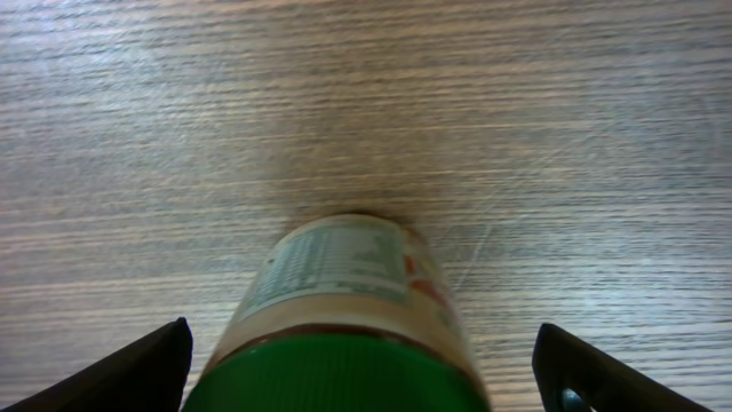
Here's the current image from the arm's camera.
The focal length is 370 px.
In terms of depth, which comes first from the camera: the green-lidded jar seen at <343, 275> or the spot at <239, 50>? The green-lidded jar seen at <343, 275>.
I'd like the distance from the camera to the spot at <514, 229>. 12.5 cm.
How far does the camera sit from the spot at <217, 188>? 12.3 cm.
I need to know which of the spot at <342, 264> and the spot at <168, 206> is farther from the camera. The spot at <168, 206>.
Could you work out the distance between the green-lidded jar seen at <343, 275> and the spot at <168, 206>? 7.6 cm.
